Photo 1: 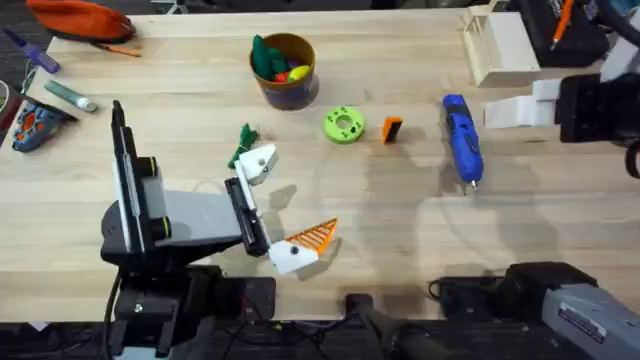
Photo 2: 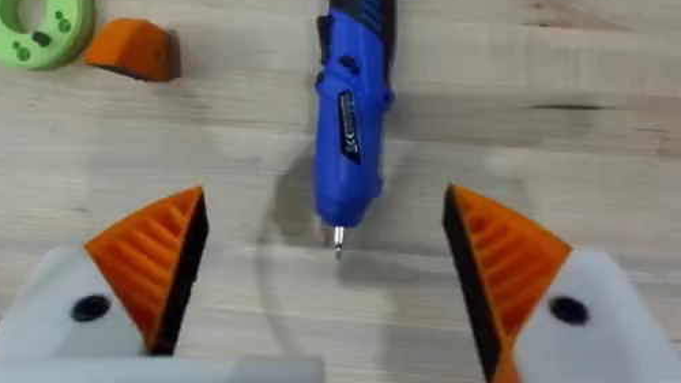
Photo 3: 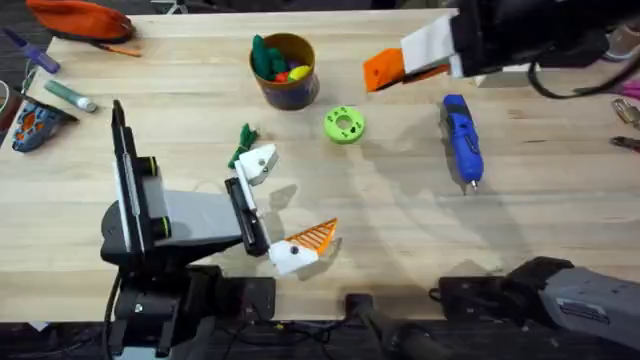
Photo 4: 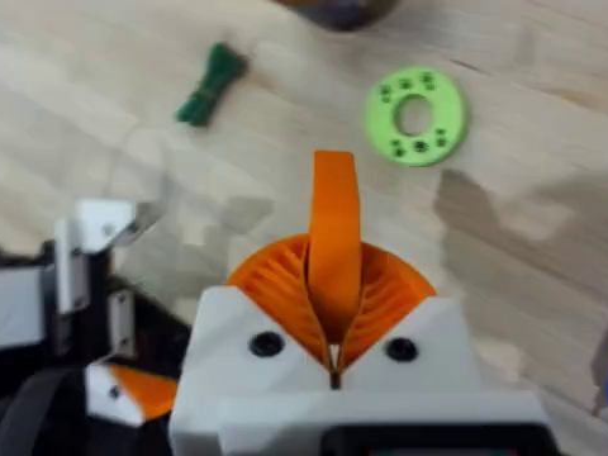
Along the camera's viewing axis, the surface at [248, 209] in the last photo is fifty-one centimetres out.
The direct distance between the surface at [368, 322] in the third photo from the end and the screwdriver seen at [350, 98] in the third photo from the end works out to eighteen centimetres.
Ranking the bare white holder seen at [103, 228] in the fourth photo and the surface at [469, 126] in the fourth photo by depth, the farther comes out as the surface at [469, 126] in the fourth photo.
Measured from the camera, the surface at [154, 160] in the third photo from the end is thirty-nine centimetres away.
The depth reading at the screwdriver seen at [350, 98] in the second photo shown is thirty-four centimetres.
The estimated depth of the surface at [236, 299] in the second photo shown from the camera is forty centimetres.
